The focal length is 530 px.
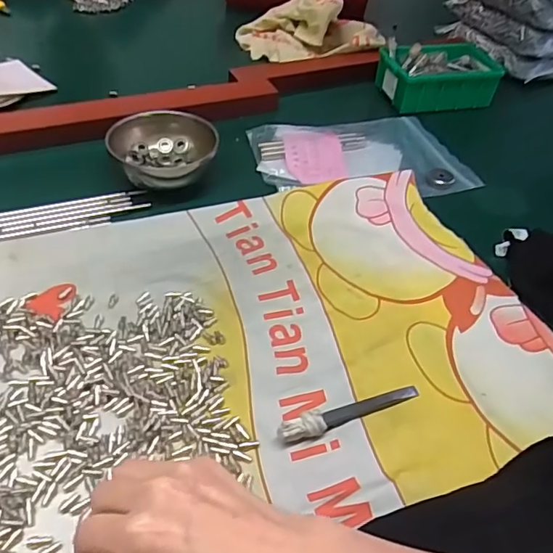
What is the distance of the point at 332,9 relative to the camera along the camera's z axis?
2.438 feet

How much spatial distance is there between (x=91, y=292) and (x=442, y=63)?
1.701ft

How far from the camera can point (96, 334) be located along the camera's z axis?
0.399 meters

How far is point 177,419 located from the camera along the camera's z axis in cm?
35.1

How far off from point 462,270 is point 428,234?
53mm

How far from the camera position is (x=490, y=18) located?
0.752 meters

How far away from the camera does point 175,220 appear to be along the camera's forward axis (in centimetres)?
49.2

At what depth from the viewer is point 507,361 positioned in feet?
1.331

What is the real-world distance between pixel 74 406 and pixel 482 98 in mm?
602

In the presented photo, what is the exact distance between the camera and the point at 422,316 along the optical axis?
43.1 centimetres

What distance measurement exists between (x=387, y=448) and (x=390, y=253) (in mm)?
192

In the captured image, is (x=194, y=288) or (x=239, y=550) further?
(x=194, y=288)

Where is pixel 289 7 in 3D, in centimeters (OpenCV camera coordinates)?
(2.0, -41.1, 80.2)

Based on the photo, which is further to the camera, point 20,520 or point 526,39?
point 526,39

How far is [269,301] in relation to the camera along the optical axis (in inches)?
17.21

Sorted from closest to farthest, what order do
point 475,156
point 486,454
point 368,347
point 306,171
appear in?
point 486,454, point 368,347, point 306,171, point 475,156

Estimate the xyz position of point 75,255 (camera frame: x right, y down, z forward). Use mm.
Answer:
(-174, -18, 454)

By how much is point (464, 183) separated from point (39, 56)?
27.02 inches

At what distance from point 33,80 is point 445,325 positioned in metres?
0.589

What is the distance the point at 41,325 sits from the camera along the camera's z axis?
1.313 feet

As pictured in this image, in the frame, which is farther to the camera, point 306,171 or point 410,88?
point 410,88

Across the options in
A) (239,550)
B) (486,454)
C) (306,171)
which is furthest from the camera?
(306,171)

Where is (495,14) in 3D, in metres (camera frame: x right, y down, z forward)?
(0.310, -0.372, 0.745)
